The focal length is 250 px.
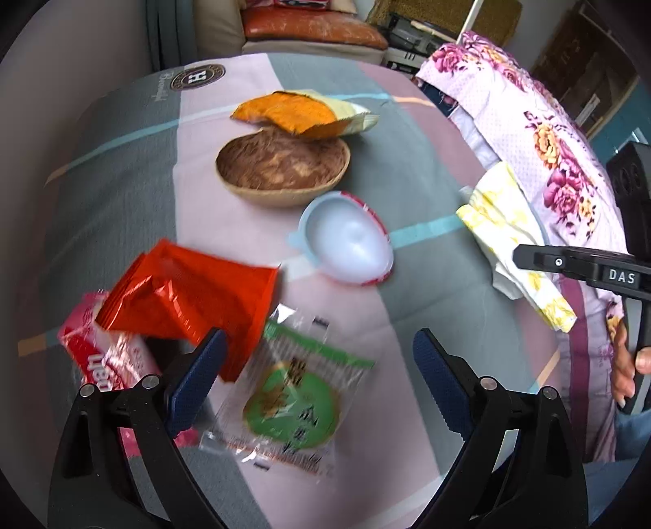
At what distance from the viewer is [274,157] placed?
0.207 m

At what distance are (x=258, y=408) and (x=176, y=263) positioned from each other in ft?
0.301

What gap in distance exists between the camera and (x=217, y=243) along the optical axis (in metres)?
0.171

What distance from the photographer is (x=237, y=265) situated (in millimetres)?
152

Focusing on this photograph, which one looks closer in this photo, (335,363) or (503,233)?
(335,363)

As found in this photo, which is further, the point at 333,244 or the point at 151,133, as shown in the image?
the point at 151,133

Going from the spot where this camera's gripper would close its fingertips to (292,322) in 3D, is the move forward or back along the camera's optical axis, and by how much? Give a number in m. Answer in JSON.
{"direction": "forward", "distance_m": 0.028}

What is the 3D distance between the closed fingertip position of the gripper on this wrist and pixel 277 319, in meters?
0.037

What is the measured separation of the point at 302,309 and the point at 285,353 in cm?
3.9

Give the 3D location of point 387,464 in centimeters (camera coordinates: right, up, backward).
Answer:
(4.9, -14.1, -13.1)

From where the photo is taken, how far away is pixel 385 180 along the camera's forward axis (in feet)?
0.733

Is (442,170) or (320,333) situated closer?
(320,333)

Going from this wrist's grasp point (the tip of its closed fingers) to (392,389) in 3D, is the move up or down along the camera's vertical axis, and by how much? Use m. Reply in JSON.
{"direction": "down", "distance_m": 0.051}

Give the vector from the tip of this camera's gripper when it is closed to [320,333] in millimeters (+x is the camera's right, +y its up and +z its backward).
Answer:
(1, -10, -29)

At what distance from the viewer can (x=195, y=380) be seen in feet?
0.247

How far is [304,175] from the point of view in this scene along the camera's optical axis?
20.1 cm

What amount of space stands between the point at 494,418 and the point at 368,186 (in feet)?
0.666

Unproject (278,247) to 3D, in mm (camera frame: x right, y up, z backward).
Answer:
(-29, 13, -178)

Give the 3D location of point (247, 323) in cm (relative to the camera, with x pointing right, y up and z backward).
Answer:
(-3.9, -3.2, -13.2)

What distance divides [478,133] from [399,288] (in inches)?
24.17

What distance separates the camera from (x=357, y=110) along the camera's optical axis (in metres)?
0.177

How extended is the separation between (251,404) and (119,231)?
6.63 inches

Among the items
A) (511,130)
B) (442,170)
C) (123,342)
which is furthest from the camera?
(511,130)

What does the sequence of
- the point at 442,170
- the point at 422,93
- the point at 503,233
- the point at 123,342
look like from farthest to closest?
the point at 422,93 → the point at 442,170 → the point at 503,233 → the point at 123,342

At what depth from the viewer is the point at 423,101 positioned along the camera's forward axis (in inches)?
12.50

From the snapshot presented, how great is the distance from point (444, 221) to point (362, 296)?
0.391 ft

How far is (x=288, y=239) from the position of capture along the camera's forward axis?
0.182 m
